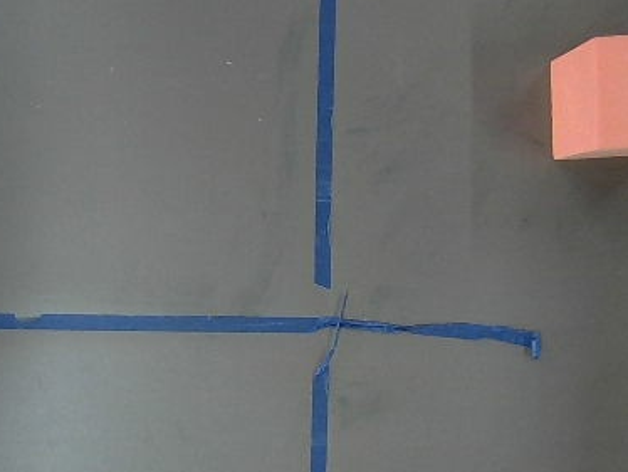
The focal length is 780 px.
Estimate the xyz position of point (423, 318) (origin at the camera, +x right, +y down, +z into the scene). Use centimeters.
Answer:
(6.8, 5.1, 49.0)

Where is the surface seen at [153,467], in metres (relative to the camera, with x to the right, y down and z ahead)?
(-0.100, 0.146, 0.477)

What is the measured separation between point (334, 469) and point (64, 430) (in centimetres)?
17.1

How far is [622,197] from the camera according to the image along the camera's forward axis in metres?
0.500

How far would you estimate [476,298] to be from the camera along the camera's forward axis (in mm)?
493

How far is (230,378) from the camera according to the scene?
48.1 centimetres

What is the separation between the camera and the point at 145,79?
0.472 m

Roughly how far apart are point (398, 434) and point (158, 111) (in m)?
0.249

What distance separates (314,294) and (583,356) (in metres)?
0.172

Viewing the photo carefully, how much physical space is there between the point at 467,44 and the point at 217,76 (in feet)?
0.503

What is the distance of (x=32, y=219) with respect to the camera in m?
0.468

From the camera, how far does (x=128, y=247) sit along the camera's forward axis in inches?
18.65

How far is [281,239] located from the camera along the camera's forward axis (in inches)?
18.96

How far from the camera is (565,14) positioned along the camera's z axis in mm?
495

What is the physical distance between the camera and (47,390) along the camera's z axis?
1.545 feet

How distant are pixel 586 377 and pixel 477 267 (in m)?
0.097

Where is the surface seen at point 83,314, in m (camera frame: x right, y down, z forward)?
(-0.143, 0.049, 0.472)

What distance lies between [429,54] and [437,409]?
219 millimetres
